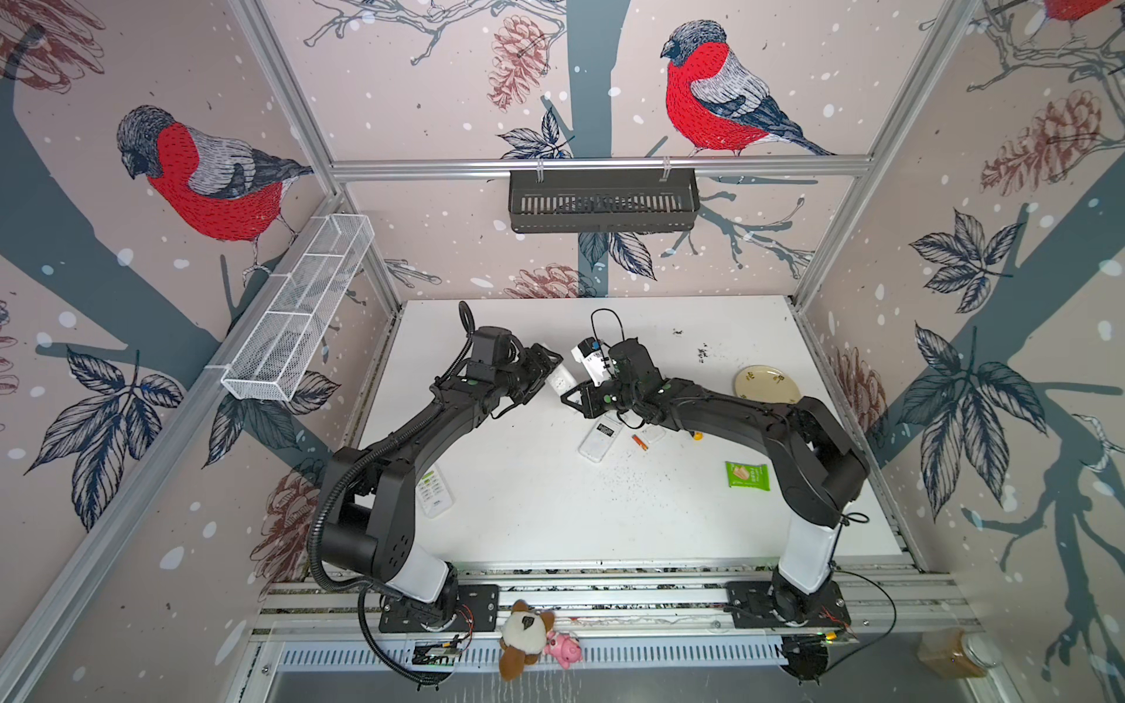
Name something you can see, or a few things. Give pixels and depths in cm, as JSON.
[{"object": "brown white plush dog", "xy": [525, 631], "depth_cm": 69.3}, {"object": "green snack packet", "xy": [752, 475], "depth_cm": 88.4}]
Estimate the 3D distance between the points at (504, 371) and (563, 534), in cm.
34.6
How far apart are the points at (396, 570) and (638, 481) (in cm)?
53.9
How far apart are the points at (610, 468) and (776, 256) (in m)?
0.74
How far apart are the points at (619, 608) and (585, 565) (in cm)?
9.4
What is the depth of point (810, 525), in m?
0.51
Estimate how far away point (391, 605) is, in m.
0.74
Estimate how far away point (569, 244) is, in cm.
113.3
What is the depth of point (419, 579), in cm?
58.3
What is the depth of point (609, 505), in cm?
86.9
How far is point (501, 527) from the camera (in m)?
0.84
